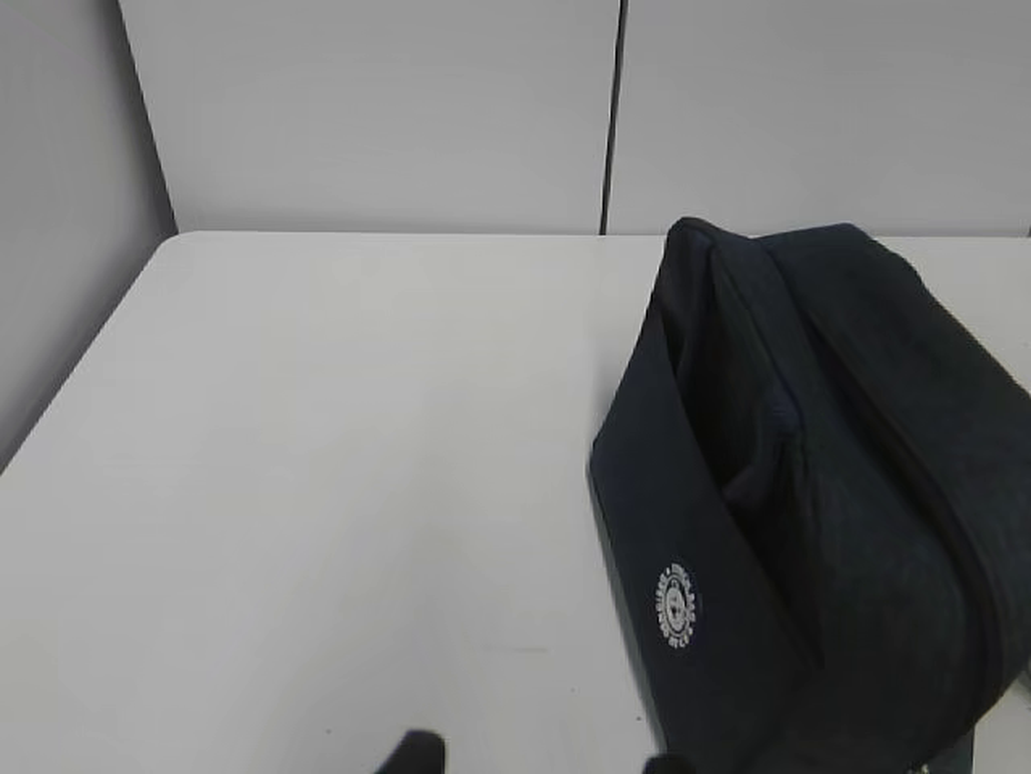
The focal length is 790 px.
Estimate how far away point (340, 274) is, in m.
0.602
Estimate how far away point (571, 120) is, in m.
0.609
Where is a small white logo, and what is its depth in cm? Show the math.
Pixel: (680, 605)
Edge pixels: (675, 563), (675, 649)
Span in the image = 649 - 563 = 86 px
Physical span: about 3.6 cm
Distance from the camera = focal length * physical span / span in the image = 790 * 3.6 / 86 = 33.1 cm
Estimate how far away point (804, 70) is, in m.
0.587
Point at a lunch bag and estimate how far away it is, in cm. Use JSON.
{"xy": [822, 502], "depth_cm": 26.8}
